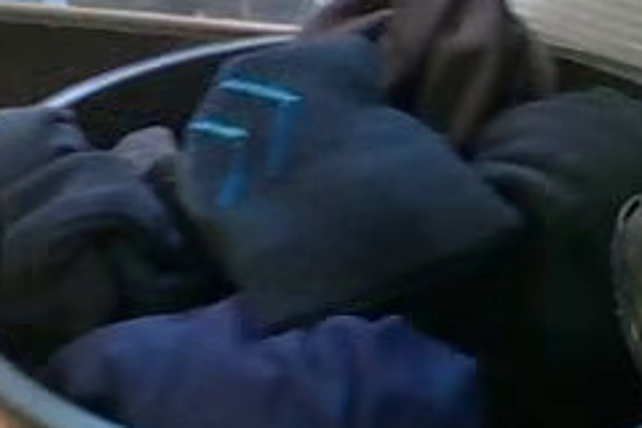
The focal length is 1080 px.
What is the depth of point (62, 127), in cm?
31.7
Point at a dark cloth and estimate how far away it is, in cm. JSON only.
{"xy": [338, 391], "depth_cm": 24.8}
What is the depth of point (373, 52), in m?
0.312
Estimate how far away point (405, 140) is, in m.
0.293
